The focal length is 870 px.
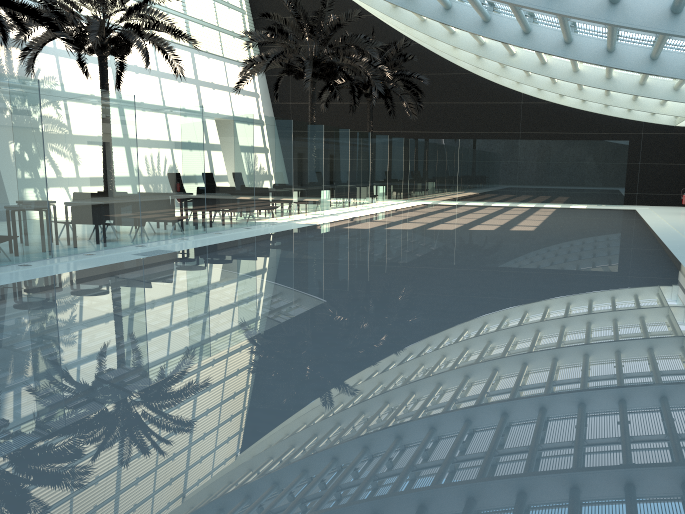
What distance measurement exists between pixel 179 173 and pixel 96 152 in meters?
3.04

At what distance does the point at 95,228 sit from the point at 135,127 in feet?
7.51

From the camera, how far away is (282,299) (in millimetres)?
10284

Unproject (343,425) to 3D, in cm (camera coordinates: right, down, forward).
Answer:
(0, 102, 521)

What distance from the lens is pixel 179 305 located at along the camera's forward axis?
9758 mm

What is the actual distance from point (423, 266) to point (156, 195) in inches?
236

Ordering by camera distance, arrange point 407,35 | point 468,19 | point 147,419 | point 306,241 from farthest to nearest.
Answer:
point 407,35 > point 468,19 > point 306,241 > point 147,419

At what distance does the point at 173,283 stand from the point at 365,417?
6.64 meters

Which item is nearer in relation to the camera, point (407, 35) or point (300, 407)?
point (300, 407)

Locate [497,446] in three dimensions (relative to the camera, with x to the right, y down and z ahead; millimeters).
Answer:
(877, 1064, 4814)

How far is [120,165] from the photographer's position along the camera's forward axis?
15956mm

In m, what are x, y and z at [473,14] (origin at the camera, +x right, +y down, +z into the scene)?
(3.01, -5.46, 20.98)

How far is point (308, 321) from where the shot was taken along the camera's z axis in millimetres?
8821

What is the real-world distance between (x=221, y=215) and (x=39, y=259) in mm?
6831

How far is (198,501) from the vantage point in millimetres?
3971

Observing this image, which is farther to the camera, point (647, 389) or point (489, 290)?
point (489, 290)

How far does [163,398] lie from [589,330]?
4.50 metres

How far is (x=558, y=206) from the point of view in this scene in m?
36.8

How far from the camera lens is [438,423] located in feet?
17.3

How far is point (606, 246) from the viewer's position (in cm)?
1803

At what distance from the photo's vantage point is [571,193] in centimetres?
3755

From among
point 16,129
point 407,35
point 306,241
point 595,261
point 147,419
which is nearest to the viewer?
point 147,419

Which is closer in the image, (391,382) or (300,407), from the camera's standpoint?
(300,407)
